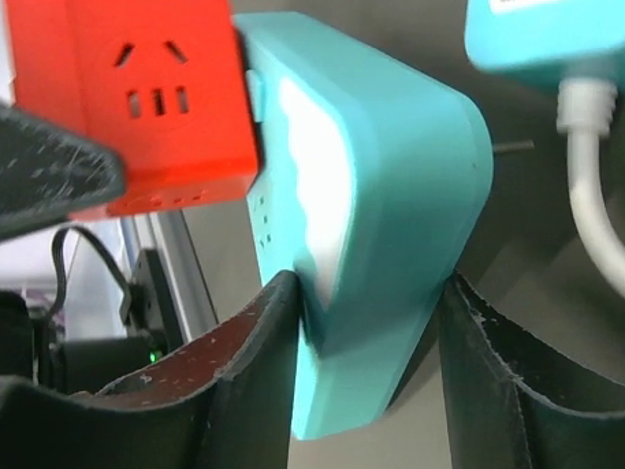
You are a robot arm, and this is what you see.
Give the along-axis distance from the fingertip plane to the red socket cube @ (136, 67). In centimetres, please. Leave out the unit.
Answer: 4.3
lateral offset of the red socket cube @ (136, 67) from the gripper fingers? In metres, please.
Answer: left: 0.065
